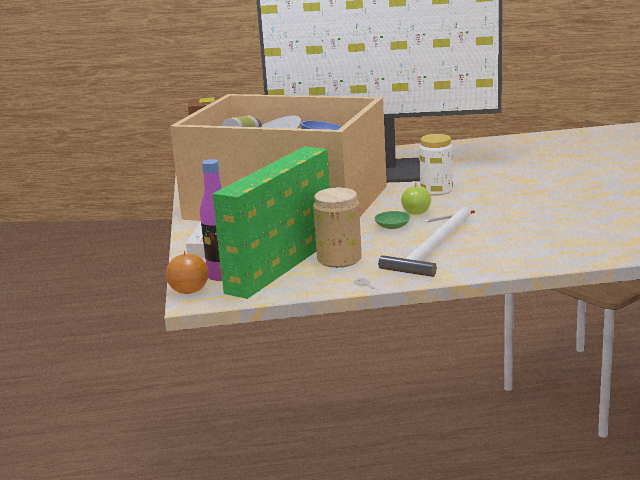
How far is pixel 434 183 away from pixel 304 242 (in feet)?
1.456

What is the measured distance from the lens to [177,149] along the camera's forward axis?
82.76 inches

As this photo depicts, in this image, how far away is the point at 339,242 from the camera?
182.8 cm

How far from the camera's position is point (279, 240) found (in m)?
1.810

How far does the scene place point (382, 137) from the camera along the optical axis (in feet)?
7.314

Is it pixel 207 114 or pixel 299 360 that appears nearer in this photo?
pixel 207 114

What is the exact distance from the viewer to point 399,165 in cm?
240.9

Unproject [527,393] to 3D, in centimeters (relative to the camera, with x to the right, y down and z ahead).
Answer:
(68.9, 51.0, 314.9)

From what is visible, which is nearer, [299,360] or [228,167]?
[228,167]

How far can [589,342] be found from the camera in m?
3.443

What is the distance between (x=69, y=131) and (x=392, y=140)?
2.877m

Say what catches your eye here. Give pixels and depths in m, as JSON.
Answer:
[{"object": "box", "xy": [269, 220], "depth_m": 1.770}, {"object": "jar", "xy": [337, 227], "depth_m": 1.816}]

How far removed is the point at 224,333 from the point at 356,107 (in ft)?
5.508

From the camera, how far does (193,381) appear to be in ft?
11.035

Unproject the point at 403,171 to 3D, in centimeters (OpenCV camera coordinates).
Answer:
(20.8, -17.1, 236.1)

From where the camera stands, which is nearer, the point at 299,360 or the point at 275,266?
the point at 275,266

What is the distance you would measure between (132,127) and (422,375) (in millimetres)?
2230

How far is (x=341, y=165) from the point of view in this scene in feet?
6.495
